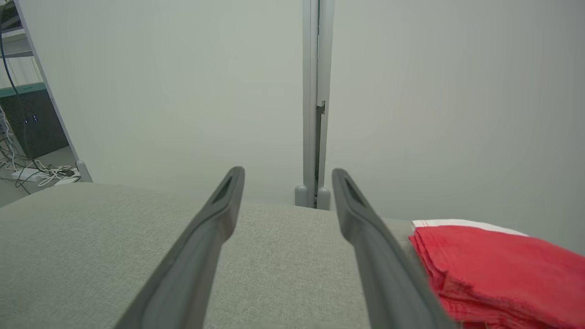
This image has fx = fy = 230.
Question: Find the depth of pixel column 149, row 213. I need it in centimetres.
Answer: 39.4 cm

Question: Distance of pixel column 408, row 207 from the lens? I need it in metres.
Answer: 0.644 m

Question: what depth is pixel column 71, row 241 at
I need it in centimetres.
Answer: 32.2 cm

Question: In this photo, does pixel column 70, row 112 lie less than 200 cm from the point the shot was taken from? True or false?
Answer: True

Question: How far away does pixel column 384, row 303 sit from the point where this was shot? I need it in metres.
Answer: 0.055 m

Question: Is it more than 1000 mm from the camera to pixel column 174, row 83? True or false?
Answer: False

